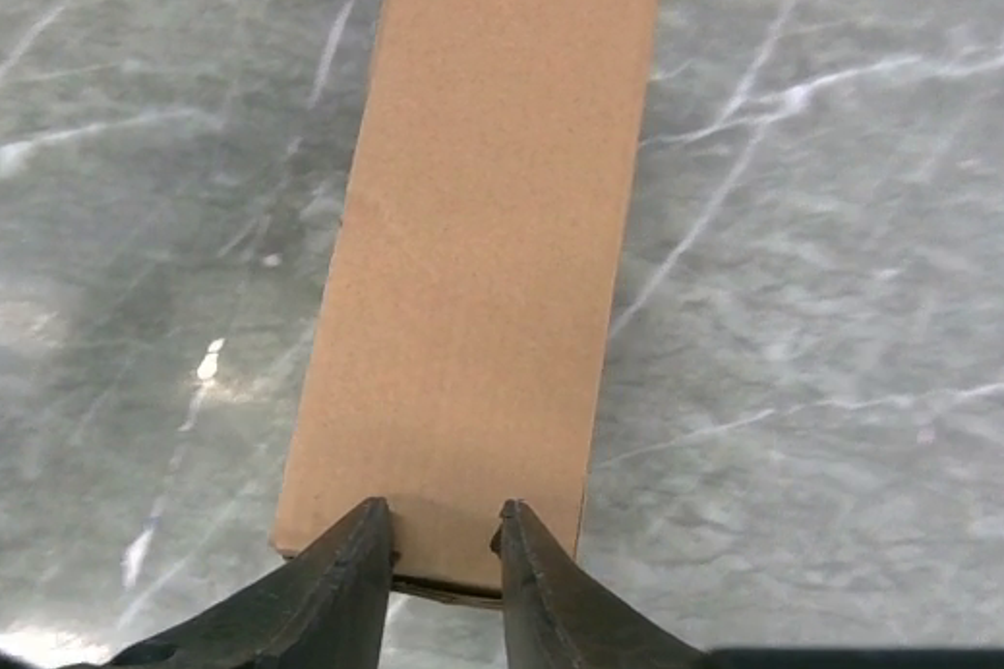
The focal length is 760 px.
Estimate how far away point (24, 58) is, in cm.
33.0
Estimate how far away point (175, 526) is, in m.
0.316
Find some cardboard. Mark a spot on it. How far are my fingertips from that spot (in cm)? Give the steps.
Where the fingertips would meet: pixel (439, 521), depth ≈ 14.9 cm
Cardboard: pixel (449, 393), depth ≈ 15.8 cm
Ahead = object depth − fingertip depth = 15.8 − 14.9 = 0.9 cm
Right of the fingertips ≈ 0.2 cm
Down from the fingertips ≈ -2.5 cm
Distance = √(ahead² + right² + down²) = √(0.9² + 0.2² + (-2.5)²) = 2.7 cm
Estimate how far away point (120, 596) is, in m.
0.309
